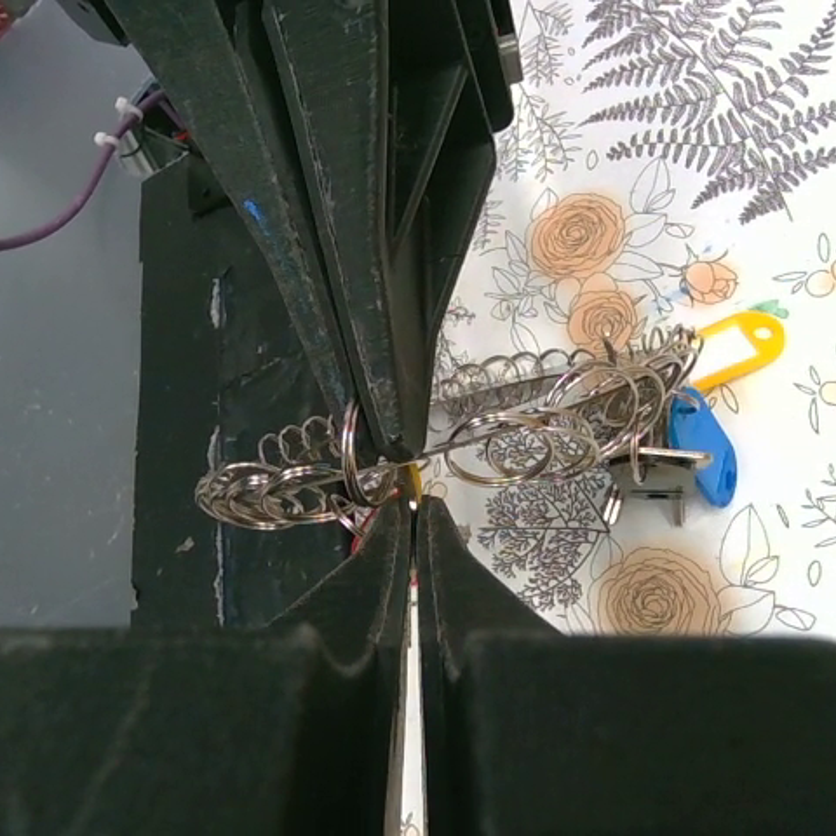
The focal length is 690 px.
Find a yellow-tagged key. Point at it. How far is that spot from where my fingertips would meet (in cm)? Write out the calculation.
Where the fingertips would meet: pixel (415, 513), depth ≈ 14.9 cm
Yellow-tagged key: pixel (744, 340), depth ≈ 23.2 cm
Forward = object depth - fingertip depth = 23.2 - 14.9 = 8.3 cm
Right of the fingertips ≈ 11.1 cm
Down from the fingertips ≈ -4.8 cm
Straight-line distance = √(forward² + right² + down²) = √(8.3² + 11.1² + (-4.8)²) = 14.7 cm
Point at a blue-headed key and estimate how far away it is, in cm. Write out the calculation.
Pixel: (694, 427)
Edge pixels: (674, 401), (732, 498)
Size in pixels = √((732 - 674)² + (498 - 401)²) = 113 px
Physical size ≈ 3.6 cm
Depth = focal length · physical size / size in pixels = 690 · 3.6 / 113 = 22.0 cm
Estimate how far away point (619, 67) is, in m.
0.292
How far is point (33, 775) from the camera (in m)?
0.030
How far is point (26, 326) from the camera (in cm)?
44.2
